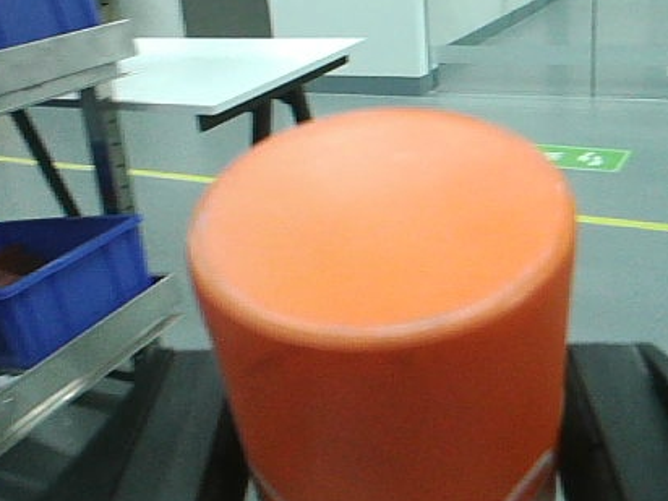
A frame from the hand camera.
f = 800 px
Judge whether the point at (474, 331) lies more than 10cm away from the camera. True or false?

false

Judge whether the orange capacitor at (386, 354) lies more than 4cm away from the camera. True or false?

true

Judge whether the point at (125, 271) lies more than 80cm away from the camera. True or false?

true

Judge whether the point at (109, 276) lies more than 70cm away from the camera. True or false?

true

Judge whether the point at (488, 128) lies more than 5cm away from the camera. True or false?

true

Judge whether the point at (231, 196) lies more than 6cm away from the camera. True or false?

true

